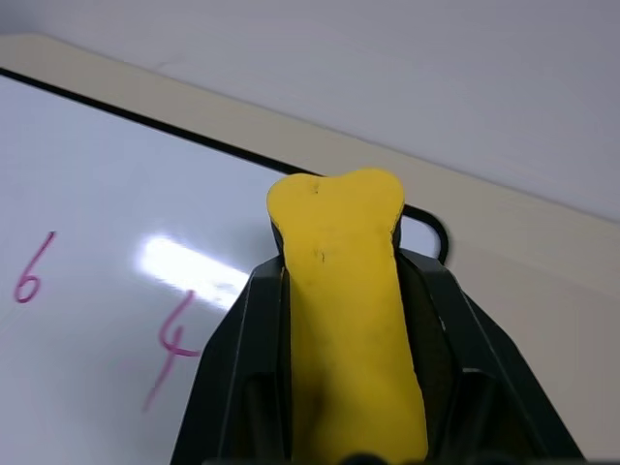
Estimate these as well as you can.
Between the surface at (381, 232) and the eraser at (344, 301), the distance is 22 mm.
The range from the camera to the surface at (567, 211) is 187 mm.
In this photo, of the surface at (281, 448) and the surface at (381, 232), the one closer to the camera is the surface at (281, 448).
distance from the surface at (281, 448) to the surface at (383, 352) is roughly 28 mm
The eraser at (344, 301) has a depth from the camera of 86 mm.
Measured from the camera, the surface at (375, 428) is 74 mm away.
